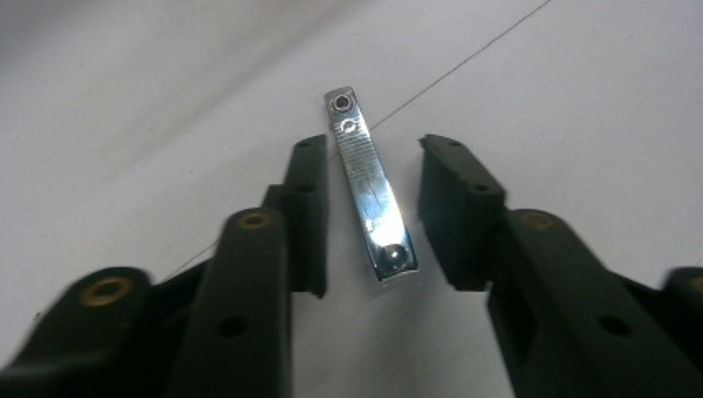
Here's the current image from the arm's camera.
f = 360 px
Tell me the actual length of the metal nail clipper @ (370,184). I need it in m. 0.06 m
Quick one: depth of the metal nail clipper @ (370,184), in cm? 10 cm
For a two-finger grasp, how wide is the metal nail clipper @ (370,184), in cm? 1 cm
